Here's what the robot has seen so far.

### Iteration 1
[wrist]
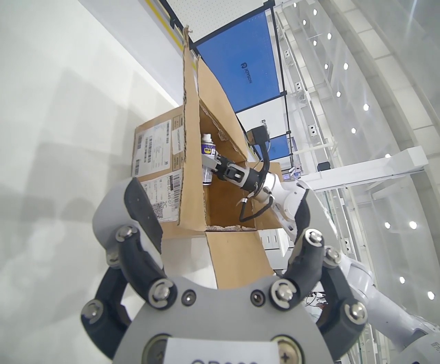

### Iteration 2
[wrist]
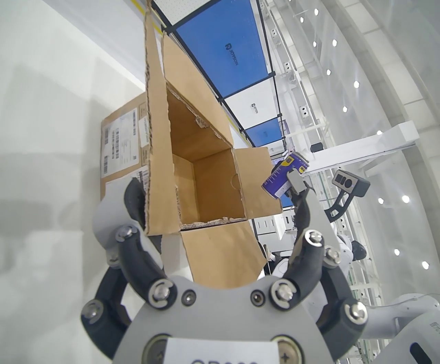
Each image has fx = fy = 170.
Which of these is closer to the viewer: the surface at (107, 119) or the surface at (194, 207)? The surface at (107, 119).
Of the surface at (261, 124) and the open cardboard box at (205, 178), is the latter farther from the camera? No.
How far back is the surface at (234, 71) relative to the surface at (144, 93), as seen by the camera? 236 centimetres.
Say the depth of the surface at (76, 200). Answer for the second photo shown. 24 centimetres.
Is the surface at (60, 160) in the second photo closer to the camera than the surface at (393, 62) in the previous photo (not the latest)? Yes.
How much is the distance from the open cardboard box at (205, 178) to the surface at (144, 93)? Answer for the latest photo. 31 centimetres.
